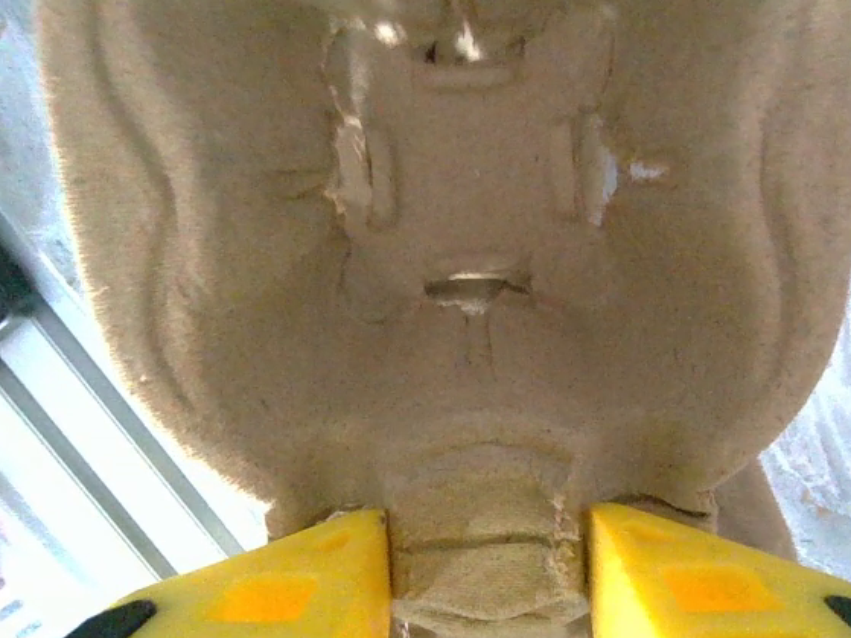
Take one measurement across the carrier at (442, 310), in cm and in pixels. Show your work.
Real size ≈ 10.1 cm
Endpoints: (95, 310), (842, 310)
Size in the image = 842 - 95 = 747 px
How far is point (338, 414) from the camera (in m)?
0.096
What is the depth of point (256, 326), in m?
0.093
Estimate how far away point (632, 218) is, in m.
0.109
